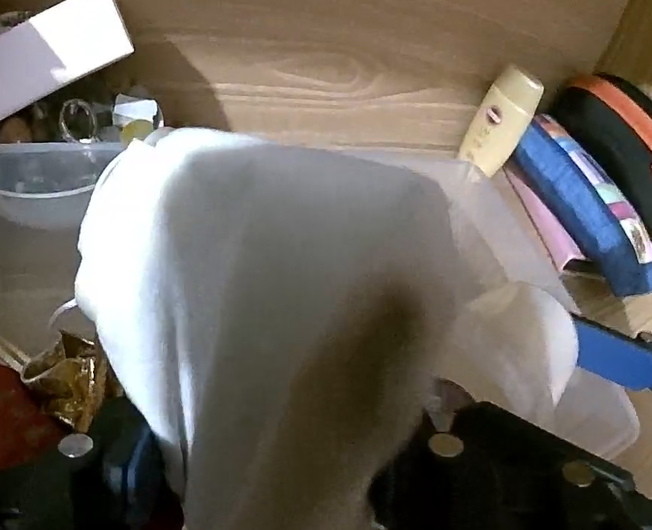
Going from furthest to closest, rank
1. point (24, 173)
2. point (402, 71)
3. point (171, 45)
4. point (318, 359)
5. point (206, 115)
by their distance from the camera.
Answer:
point (402, 71) > point (206, 115) > point (171, 45) > point (24, 173) > point (318, 359)

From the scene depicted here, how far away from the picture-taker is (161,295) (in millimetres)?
85

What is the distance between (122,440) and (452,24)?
1.085 feet

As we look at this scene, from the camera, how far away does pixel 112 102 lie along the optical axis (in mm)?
192

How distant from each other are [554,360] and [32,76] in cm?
22.7

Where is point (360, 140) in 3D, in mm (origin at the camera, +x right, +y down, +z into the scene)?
(28, -96, 350)

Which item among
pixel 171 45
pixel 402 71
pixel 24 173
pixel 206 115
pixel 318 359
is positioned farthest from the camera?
pixel 402 71

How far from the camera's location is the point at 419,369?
3.07 inches

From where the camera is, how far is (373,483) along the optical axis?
77mm

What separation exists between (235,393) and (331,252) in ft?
0.10

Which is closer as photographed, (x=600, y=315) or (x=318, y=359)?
(x=318, y=359)

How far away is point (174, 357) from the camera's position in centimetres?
8.3

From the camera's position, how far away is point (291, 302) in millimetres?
79

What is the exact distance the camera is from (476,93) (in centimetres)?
35.8

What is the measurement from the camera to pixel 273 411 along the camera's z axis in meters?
0.08

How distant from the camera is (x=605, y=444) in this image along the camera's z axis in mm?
144

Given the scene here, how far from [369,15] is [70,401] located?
0.909ft

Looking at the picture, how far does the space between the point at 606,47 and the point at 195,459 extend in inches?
19.36

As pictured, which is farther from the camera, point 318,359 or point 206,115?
point 206,115

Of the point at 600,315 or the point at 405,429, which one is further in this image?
the point at 600,315

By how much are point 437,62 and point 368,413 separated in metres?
0.31

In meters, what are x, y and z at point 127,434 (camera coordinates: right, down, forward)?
(-0.038, 0.034, 0.080)

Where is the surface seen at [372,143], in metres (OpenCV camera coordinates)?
(0.039, -0.096, 0.358)
